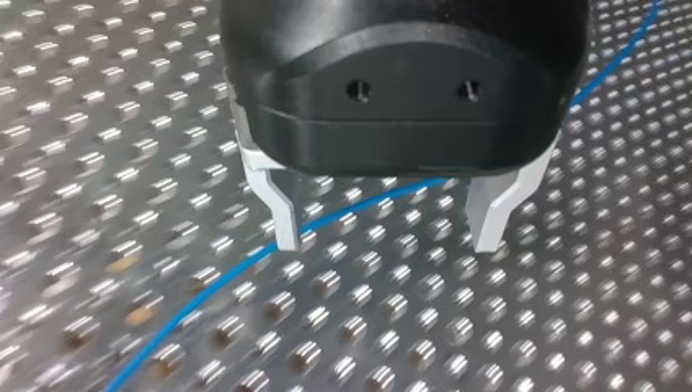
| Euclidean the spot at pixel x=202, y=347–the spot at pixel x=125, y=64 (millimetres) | 128 |
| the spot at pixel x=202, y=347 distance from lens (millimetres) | 164 |
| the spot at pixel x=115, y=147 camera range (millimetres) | 192 |
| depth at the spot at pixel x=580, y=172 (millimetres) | 264 |
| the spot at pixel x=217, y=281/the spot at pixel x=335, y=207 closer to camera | spot at pixel x=217, y=281 |
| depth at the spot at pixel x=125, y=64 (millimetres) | 213 |
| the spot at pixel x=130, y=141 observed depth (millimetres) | 195 |
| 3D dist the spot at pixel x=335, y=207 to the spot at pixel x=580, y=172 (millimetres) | 142 |
